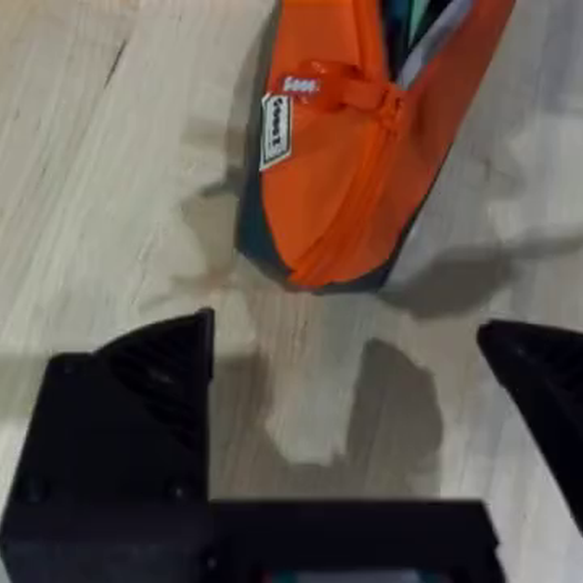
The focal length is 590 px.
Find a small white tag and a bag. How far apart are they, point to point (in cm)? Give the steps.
Small white tag: pixel (276, 136), depth: about 26.3 cm
Bag: pixel (347, 148), depth: about 22.6 cm
Gap in the image plane: about 2.8 cm
Depth gap = 26.3 - 22.6 = 3.7 cm
Total distance = sqrt(gap in the image plane^2 + depth gap^2) = sqrt(2.8^2 + 3.7^2) = 4.6 cm
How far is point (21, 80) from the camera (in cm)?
29.4
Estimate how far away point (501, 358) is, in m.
0.189
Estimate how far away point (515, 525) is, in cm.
28.8
